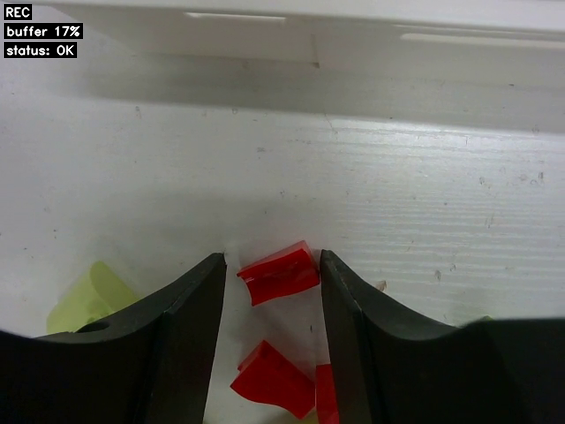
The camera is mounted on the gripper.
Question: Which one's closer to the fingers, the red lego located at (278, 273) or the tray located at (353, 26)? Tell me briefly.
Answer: Closer one's the red lego.

